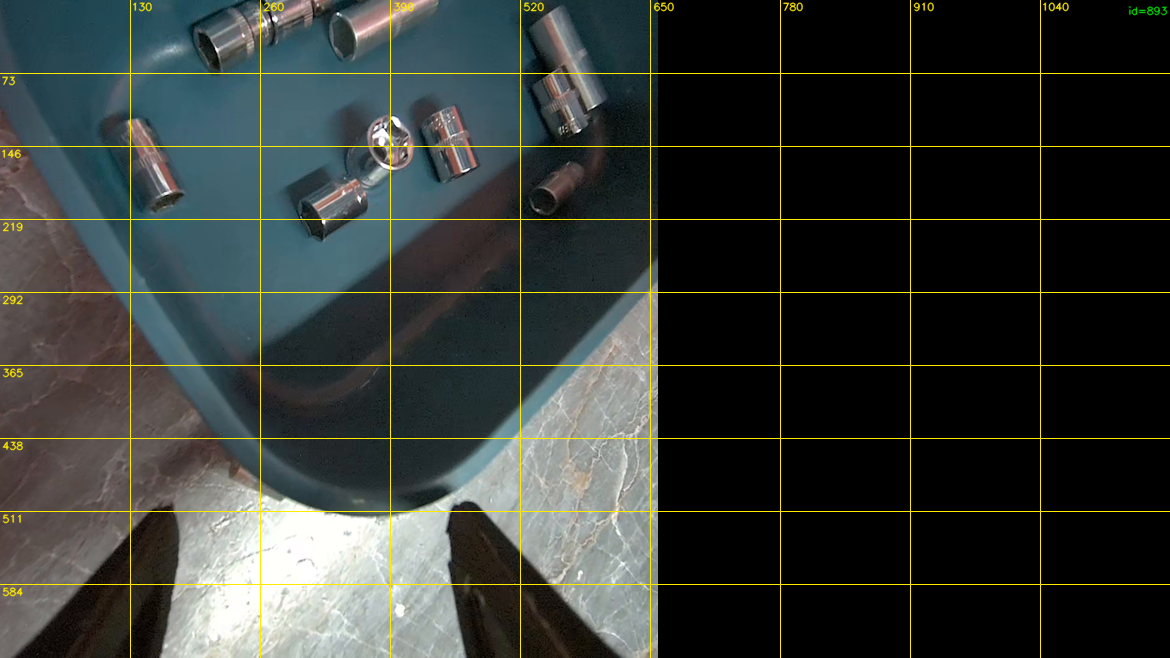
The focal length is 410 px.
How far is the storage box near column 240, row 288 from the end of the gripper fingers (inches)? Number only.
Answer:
3.1
